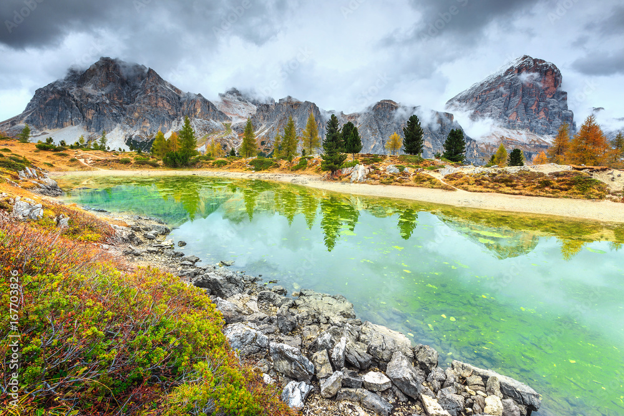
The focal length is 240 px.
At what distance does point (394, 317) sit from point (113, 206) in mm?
25951

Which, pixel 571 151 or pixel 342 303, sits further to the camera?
pixel 571 151

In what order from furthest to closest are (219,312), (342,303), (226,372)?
(342,303), (219,312), (226,372)

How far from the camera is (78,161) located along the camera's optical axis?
65.2 metres

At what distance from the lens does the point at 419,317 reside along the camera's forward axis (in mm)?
7766

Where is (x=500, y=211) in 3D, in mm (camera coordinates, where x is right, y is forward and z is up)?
(19838, 25000, -395)

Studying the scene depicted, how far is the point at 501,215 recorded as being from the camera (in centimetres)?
2320

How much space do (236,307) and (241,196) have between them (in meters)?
26.5

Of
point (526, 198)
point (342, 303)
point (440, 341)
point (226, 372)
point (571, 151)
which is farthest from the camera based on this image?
point (571, 151)

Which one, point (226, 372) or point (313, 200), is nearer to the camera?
point (226, 372)

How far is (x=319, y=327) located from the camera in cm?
669

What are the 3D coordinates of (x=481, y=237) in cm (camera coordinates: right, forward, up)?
(1149, 1608, -203)

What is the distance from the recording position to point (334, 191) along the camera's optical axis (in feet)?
130

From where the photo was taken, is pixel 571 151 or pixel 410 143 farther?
pixel 410 143

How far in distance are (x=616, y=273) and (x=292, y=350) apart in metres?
15.8

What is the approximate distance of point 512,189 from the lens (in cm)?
3134

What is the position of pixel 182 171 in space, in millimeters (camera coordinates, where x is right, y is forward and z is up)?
(-37239, 68188, 10409)

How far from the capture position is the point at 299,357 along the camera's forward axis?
4.82m

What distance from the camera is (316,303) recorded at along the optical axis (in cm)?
802

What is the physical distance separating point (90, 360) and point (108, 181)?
5711cm

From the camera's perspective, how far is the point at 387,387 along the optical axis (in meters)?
4.61

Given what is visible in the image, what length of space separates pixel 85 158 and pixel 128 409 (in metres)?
94.8

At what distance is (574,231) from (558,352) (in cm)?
1756
